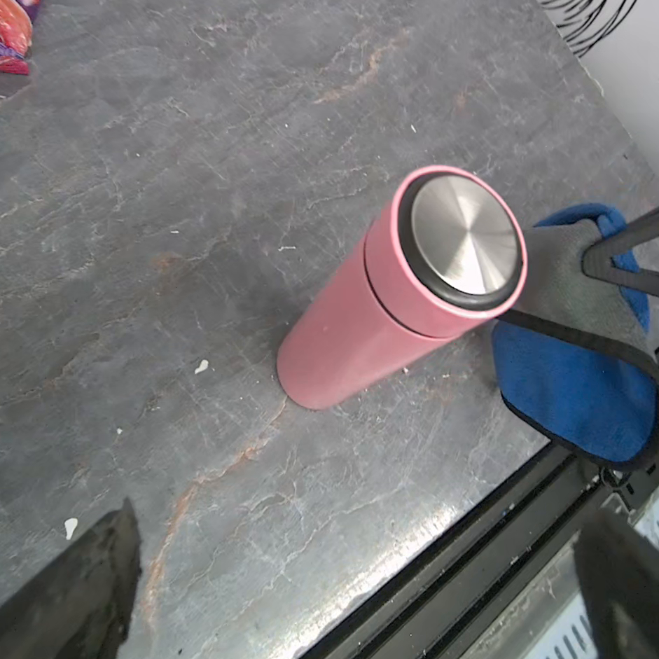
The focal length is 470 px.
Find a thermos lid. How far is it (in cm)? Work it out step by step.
Pixel: (459, 234)
Edge pixels: (409, 190), (511, 292)
Size in the image = sqrt((511 - 409)**2 + (292 - 190)**2) = 144 px
Physical size ~ 5.6 cm
Distance from the camera = focal length * physical size / size in the image = 470 * 5.6 / 144 = 18.3 cm
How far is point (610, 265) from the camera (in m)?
0.296
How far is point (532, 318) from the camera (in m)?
0.323
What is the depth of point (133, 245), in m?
0.363
